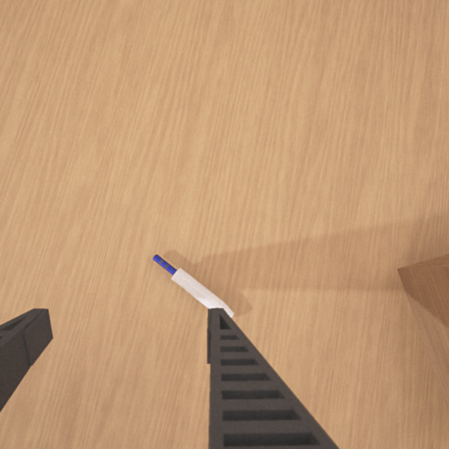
**Question:** Along the direction of approach, how far does the plug lie ahead of the tips? Answer in millimeters. Answer in a sentence.
**Answer:** The gripper's remaining advance to be level with the plug is 29mm.

**Question:** Along the direction of approach, how far does the surface at column 438, row 386 lie ahead of the tips? Answer in millimeters. Answer in a sentence.
**Answer:** The gripper's remaining advance to be level with the surface at column 438, row 386 is 12mm.

**Question:** Along the direction of approach, how far does the surface at column 51, row 185 lie ahead of the tips? Answer in millimeters. Answer in a sentence.
**Answer:** The gripper's remaining advance to be level with the surface at column 51, row 185 is 59mm.

**Question:** Along the direction of approach, how far does the surface at column 319, row 367 lie ahead of the tips? Answer in millimeters. Answer in a sentence.
**Answer:** The gripper's remaining advance to be level with the surface at column 319, row 367 is 16mm.

**Question:** How much lateral travel brings the tool tip in line with the surface at column 319, row 367? Answer in millimeters. Answer in a sentence.
**Answer:** The lateral move that lines the hand up with the surface at column 319, row 367 is 85mm to the right.

